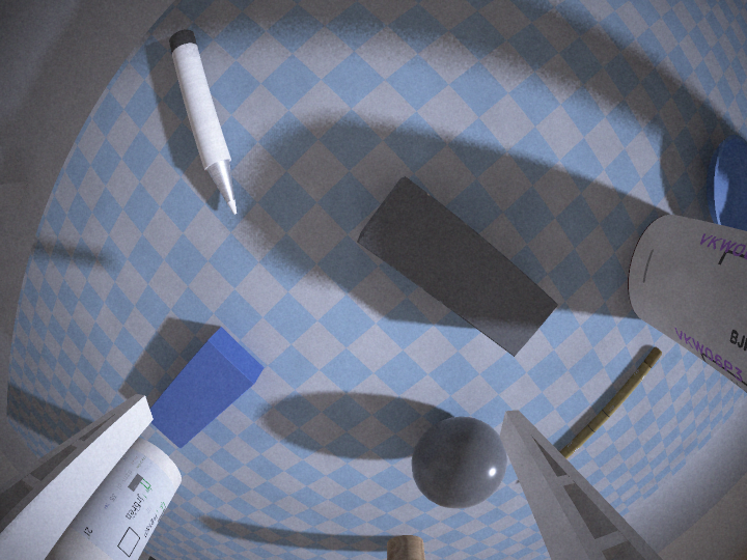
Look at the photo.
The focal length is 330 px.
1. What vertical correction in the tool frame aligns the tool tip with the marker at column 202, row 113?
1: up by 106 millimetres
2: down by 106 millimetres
1
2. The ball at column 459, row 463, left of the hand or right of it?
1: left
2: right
2
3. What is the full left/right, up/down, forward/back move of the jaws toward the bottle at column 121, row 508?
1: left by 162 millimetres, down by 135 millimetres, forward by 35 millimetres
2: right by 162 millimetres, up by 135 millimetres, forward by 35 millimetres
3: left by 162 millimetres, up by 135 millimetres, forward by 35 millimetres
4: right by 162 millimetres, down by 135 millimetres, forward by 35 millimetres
1
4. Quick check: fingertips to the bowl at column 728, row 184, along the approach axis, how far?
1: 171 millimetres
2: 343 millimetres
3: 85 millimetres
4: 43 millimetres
3
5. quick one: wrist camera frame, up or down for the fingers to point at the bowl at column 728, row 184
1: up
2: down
1
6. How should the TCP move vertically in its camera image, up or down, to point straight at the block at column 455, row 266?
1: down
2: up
2
